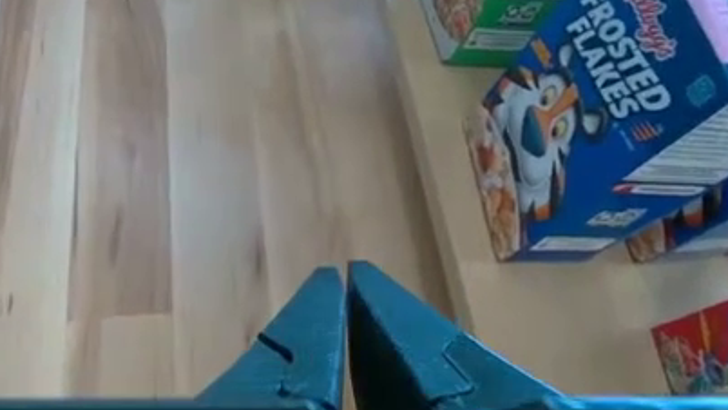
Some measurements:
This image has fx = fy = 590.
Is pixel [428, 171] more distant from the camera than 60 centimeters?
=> no
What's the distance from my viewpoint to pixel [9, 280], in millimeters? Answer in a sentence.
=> The z-distance from the camera to pixel [9, 280] is 231 millimeters.
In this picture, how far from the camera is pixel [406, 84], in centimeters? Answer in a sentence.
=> Pixel [406, 84] lies at roughly 29.6 centimeters from the camera.
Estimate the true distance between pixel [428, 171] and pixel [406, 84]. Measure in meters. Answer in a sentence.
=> Between pixel [428, 171] and pixel [406, 84], the distance is 0.049 meters.
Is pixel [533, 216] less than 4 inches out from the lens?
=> no
